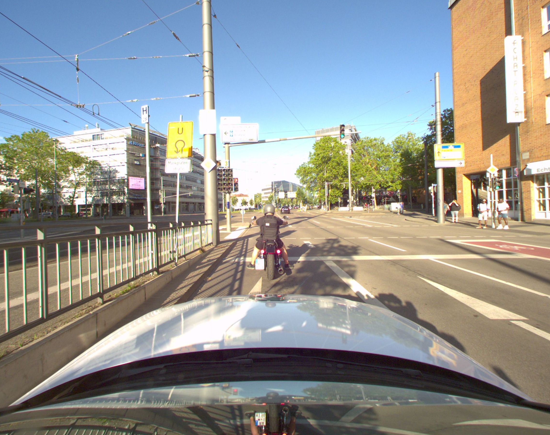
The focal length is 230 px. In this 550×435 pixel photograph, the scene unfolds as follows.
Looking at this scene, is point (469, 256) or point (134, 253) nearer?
point (134, 253)

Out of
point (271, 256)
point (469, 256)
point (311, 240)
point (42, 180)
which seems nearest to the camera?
point (271, 256)

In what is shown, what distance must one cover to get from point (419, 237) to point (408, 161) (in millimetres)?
41066

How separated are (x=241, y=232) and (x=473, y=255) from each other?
10.1m

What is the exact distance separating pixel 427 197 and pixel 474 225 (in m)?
20.4

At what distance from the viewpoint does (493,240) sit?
33.0ft

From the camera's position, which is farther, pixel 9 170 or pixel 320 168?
pixel 320 168

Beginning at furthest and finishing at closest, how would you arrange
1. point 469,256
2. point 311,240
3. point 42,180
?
point 42,180 → point 311,240 → point 469,256

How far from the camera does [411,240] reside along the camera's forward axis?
1046 cm

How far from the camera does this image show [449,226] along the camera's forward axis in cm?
1659

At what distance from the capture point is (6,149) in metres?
46.0

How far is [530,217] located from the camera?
16.4 meters

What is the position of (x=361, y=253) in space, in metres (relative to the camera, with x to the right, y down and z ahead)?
(3.20, 1.31, 8.93)

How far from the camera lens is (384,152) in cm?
6011

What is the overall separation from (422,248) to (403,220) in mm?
15799

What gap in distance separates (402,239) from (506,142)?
14753 millimetres

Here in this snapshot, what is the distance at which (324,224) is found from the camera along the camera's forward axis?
19.7m

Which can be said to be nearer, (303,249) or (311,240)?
(303,249)

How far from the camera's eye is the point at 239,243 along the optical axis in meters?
9.55

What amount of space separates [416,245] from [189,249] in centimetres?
810

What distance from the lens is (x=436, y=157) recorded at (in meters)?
18.3

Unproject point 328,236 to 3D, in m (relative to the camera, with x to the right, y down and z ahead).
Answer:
(2.59, 0.92, 11.65)

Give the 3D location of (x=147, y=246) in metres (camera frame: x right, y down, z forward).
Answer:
(-2.19, 0.49, 3.92)
